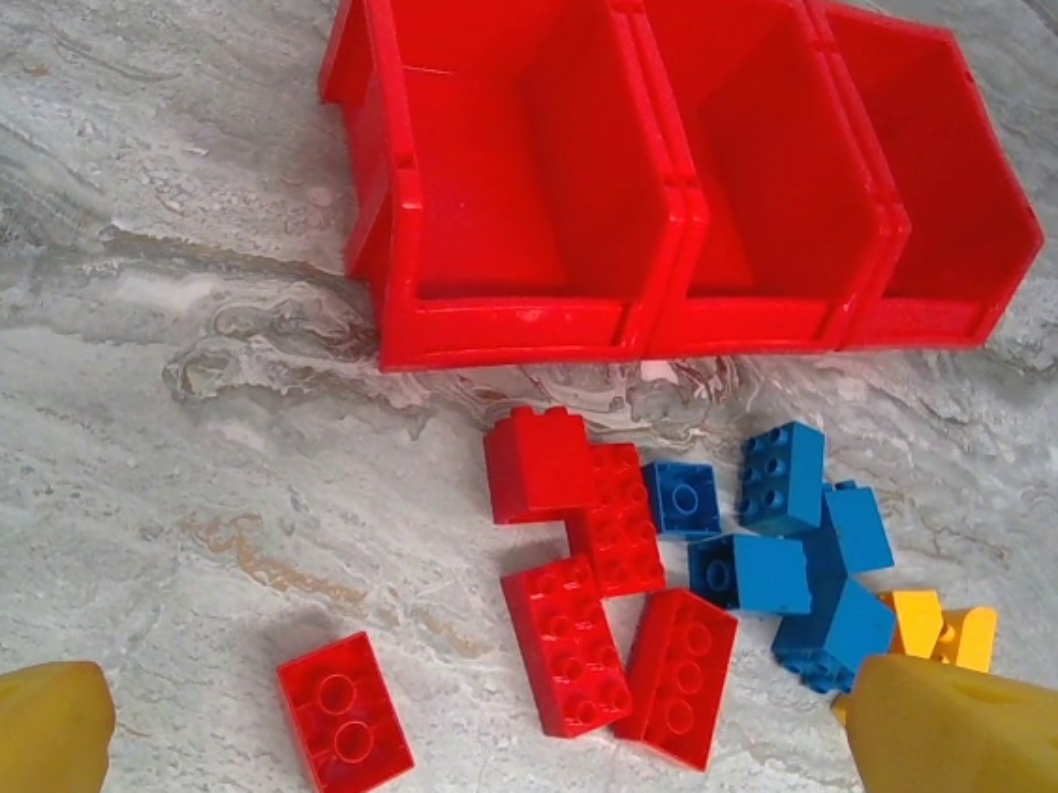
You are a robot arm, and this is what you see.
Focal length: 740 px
Suppose the picture is spun 180°: on which side of the red plastic brick at pixel (350, 741) does the red lego at pixel (684, 634) land, right or left? Answer: left
To keep a tool well away from the red lego at pixel (684, 634), on which side of the red plastic brick at pixel (350, 741) should it wait, right or left in the image? Answer: left
